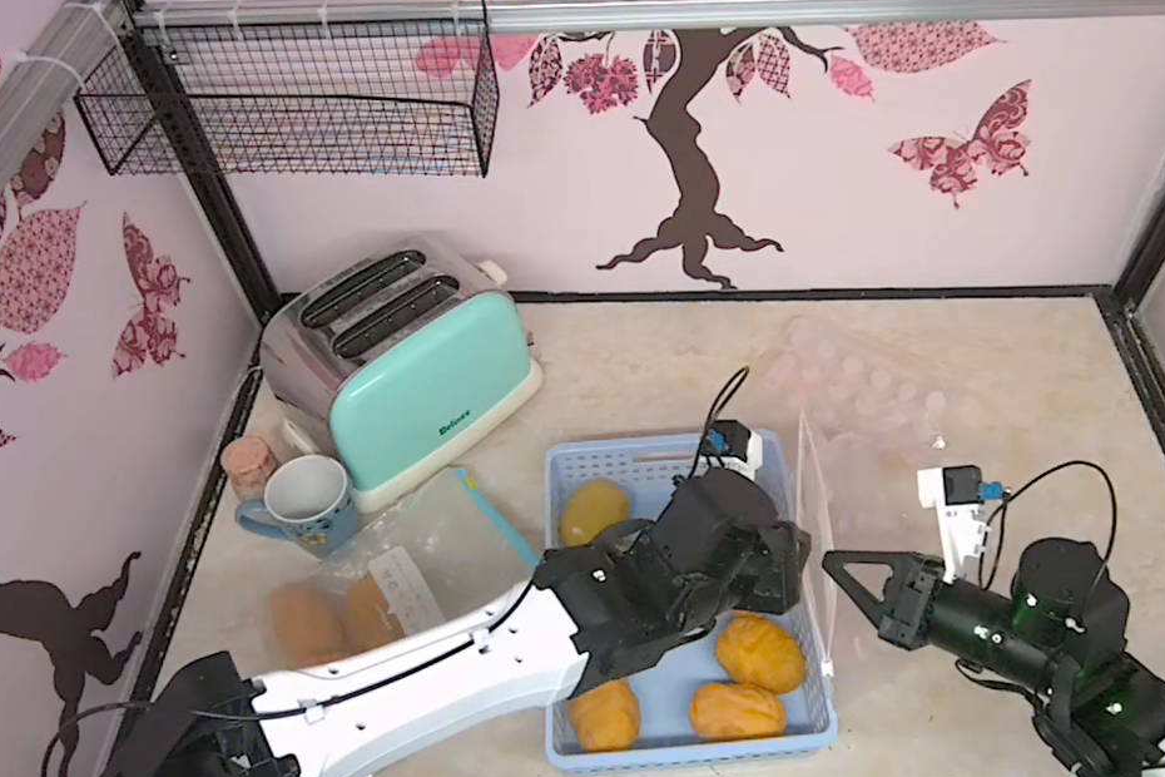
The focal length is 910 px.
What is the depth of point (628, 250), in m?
1.226
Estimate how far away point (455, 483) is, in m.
0.996
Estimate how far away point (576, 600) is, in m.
0.557
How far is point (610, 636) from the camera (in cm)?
54.4
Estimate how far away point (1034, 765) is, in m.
0.854
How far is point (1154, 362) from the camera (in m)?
1.222
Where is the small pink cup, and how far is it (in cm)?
(248, 461), 93.2 cm
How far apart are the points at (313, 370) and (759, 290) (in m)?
0.594
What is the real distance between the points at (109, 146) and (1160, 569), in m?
1.146
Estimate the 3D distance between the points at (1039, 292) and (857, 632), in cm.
70.2
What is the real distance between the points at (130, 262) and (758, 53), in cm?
71.7
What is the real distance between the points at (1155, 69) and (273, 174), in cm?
105.4
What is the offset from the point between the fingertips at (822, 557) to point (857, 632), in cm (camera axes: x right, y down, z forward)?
2.4, 5.7, -2.4
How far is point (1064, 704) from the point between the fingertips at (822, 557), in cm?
21.6
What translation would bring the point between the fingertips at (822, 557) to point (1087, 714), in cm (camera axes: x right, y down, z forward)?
15.6, 8.0, -14.4
